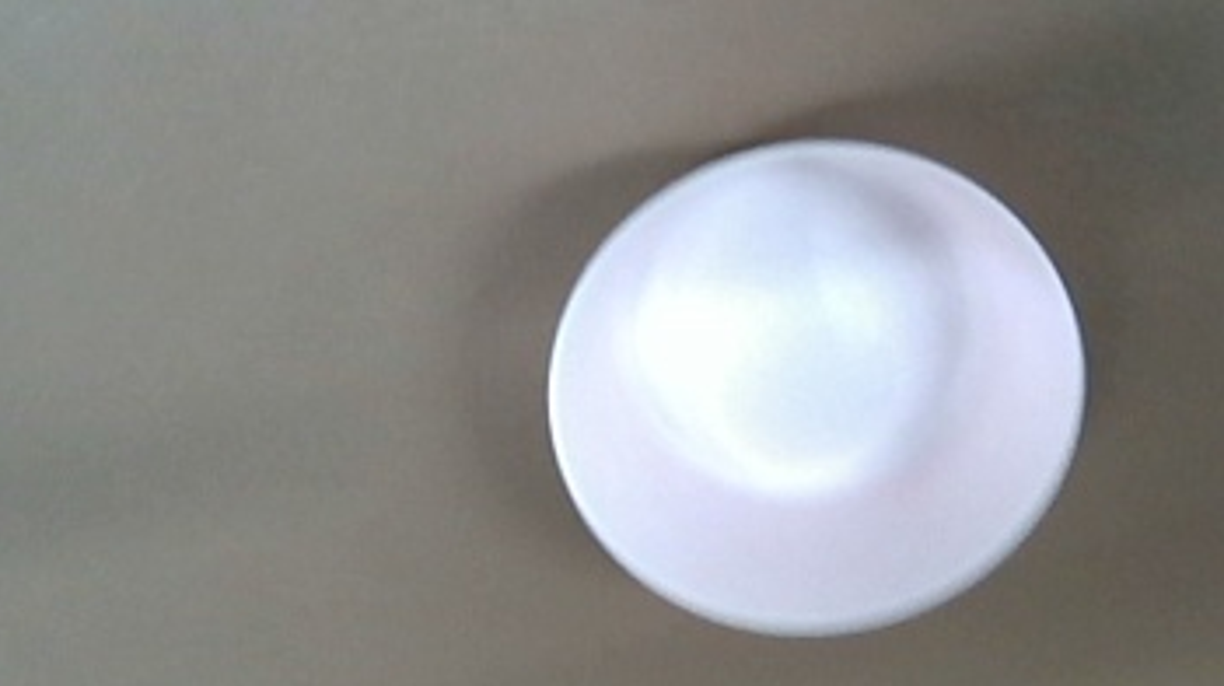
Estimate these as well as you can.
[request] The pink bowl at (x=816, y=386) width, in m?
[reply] 0.121 m.
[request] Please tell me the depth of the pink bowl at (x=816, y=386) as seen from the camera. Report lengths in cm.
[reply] 33.8 cm.
